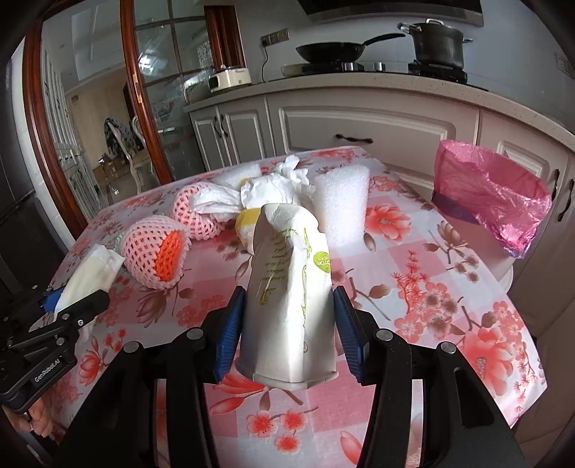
the upright white foam block at pixel [341, 209] distance to camera ... 220 millimetres
straight-line distance the pan at pixel [331, 50] to the white carton at pixel [288, 302] ... 936 millimetres
which nearer the surface at [397, 298] or the pan at pixel [331, 50] ... the surface at [397, 298]
